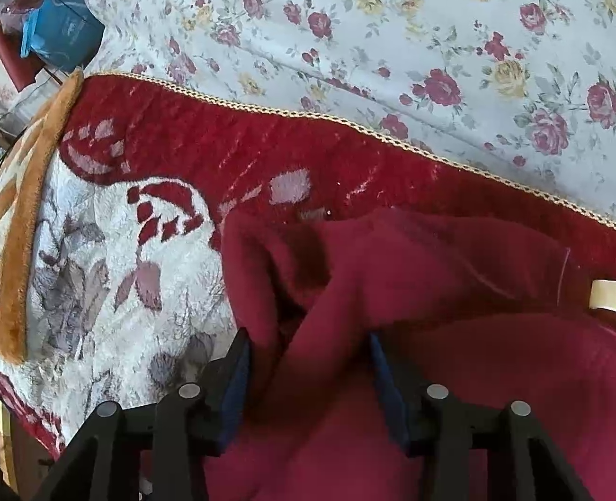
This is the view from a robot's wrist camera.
Operator: Let me know the depth of point (409, 42). Report lengths in cm.
Robot: about 14 cm
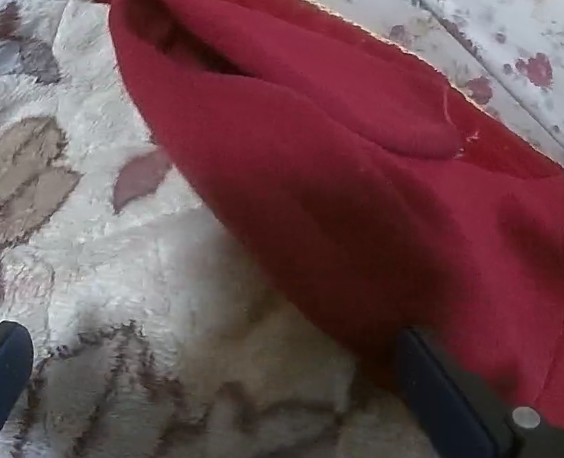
Operator: Let me know the depth of point (216, 453). Report lengths in cm.
Robot: about 12 cm
